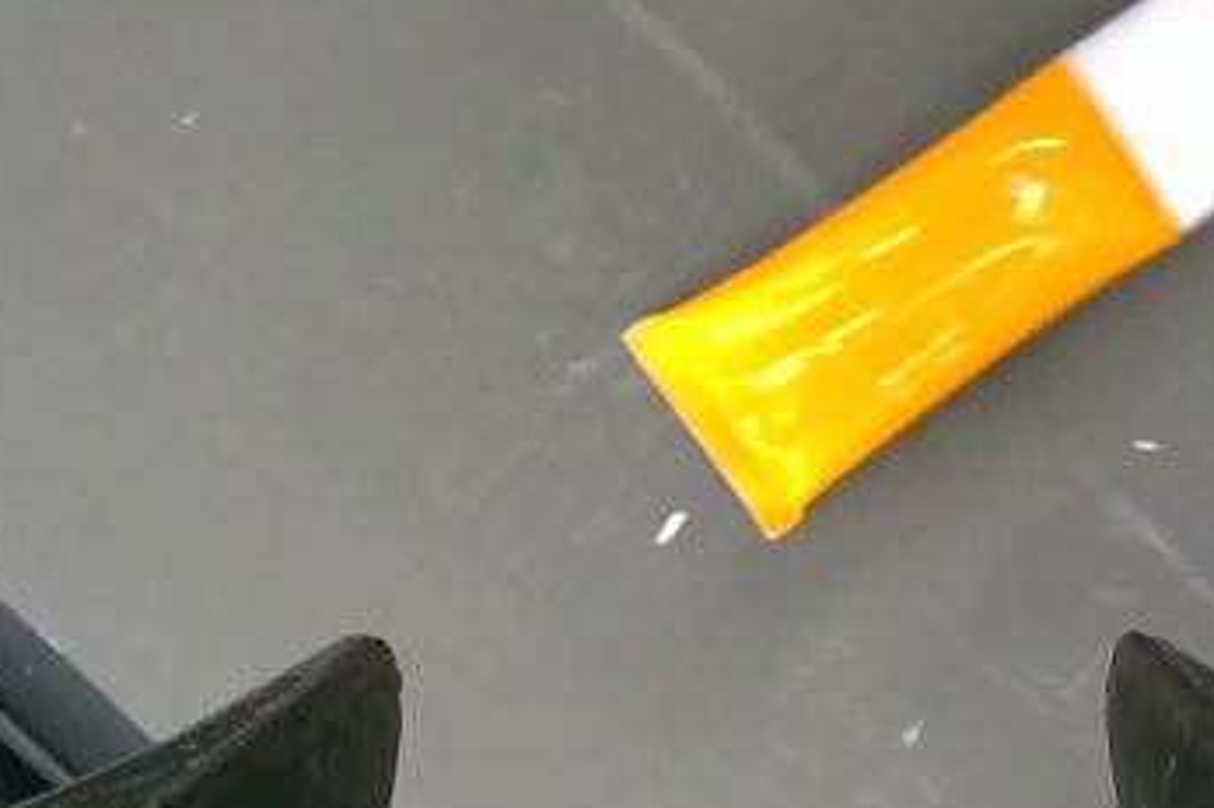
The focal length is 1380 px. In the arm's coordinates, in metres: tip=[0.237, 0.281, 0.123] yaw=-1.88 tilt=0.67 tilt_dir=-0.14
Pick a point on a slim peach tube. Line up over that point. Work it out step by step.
Slim peach tube: at (813, 355)
Spot straight below the gripper: (830, 478)
Offset right in the image ≈ -0.003 m
Offset up in the image ≈ 0.022 m
Image right, in the arm's axes = (cos(yaw), sin(yaw)) = (cos(-1.88), sin(-1.88)) = (-0.304, -0.953)
Image up, in the arm's axes = (-sin(yaw), cos(yaw)) = (0.953, -0.304)
Move = offset right × image right + offset up × image up = -0.003 × (-0.304, -0.953) + 0.022 × (0.953, -0.304) = (0.022, -0.004) m
New position = tip + move = (0.237, 0.281) + (0.022, -0.004) = (0.259, 0.277) m
Distance to move = √(0.022² + (-0.004)²) = 0.022 m
Lined up already (within 0.02 m)? 0.022 ≥ 0.02, so no
